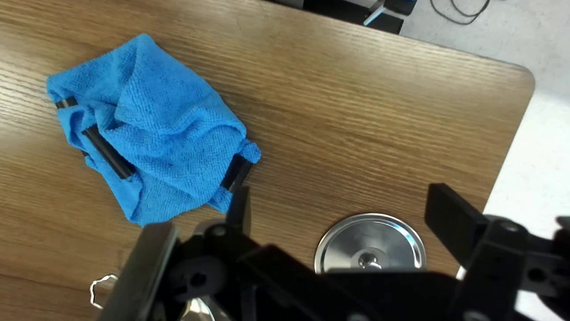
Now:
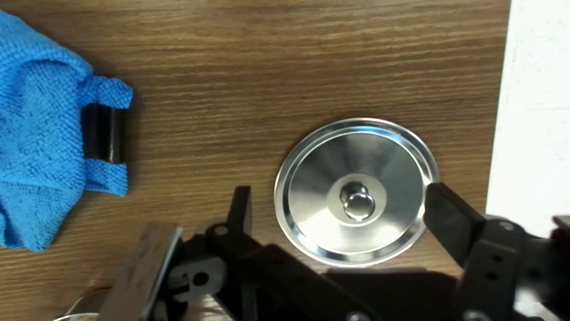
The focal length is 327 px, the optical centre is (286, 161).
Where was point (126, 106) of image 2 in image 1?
[255, 162]
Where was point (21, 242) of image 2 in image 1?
[136, 219]
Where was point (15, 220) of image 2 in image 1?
[144, 205]
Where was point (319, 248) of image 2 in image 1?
hidden
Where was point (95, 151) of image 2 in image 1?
[224, 182]
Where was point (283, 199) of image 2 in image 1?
[323, 250]
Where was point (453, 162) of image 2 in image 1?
[435, 261]
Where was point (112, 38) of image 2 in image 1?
[262, 119]
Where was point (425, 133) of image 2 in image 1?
[425, 238]
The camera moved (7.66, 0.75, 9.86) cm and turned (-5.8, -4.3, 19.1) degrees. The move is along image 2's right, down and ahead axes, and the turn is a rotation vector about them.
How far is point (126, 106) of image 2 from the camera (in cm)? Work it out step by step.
Match in image 1: (255, 162)
Lens distortion: small
Without the rotation = (255, 162) rotated by (5.8, 4.3, -19.1) degrees = (276, 136)
Parallax in x = 276 - 126 = 150 px
Pixels from centre = 276 - 286 = -10 px
Depth = (focal length · move right - pixels from centre · move ahead) / parallax = (327 · 7.66 - (-10) · 9.86) / 150 = (2504.82 - (-98.6)) / 150 = 2603.42 / 150 = 17.4 cm
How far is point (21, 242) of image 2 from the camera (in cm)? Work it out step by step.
Match in image 1: (136, 219)
Lens distortion: small
Without the rotation = (136, 219) rotated by (5.8, 4.3, -19.1) degrees = (187, 224)
Parallax in x = 187 - 21 = 166 px
Pixels from centre = 187 - 286 = -99 px
Depth = (focal length · move right - pixels from centre · move ahead) / parallax = (327 · 7.66 - (-99) · 9.86) / 166 = (2504.82 - (-976.14)) / 166 = 3480.96 / 166 = 21.0 cm
